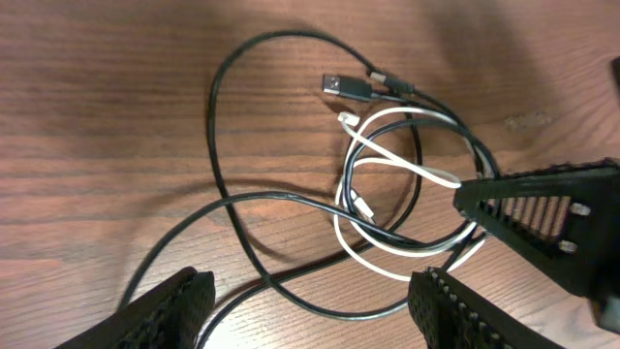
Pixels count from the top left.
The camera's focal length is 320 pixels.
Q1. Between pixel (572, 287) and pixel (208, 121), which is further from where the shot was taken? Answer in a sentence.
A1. Pixel (208, 121) is further away.

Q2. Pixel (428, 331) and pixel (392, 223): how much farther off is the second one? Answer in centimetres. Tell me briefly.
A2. Close to 17.0 cm.

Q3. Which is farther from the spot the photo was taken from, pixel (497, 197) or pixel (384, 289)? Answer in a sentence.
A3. Pixel (384, 289) is the more distant one.

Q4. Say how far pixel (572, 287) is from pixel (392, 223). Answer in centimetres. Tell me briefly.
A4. Estimated: 12.3 cm.

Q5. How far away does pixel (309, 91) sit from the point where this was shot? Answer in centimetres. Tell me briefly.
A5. 23.5 cm, roughly.

